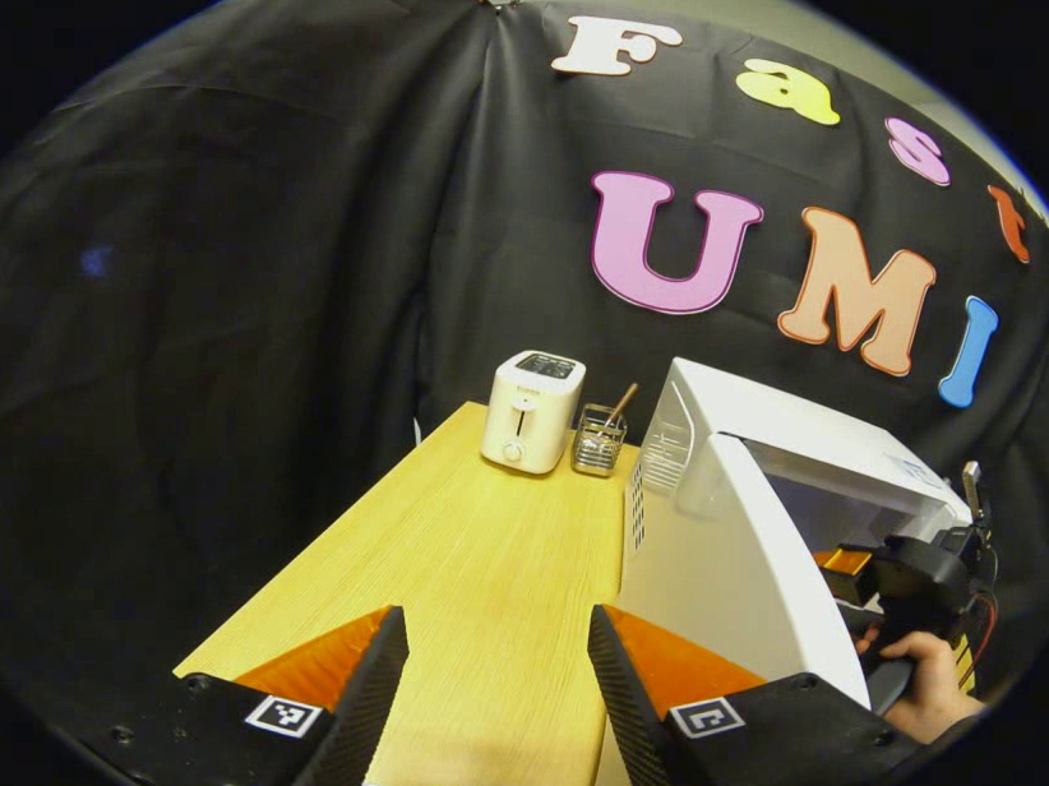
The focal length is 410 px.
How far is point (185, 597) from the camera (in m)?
0.41
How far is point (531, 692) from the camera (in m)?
0.29
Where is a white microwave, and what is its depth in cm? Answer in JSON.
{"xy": [784, 439], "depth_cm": 29.2}
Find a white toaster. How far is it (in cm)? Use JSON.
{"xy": [531, 411], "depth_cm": 57.8}
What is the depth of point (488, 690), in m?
0.28
